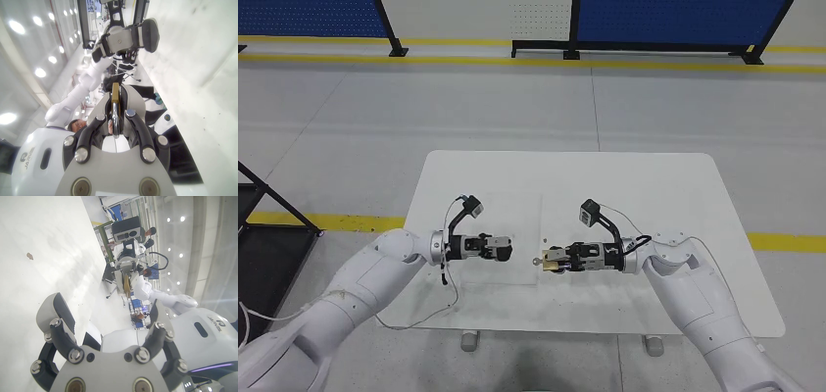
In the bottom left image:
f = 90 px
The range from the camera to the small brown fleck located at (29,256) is 0.5 ft.
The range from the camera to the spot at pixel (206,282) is 11.4 ft.
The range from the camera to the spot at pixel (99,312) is 6.3 ft.
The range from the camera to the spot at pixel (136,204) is 13.5 ft.
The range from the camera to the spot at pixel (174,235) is 12.6 ft.
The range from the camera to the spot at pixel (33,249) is 0.6 ft.
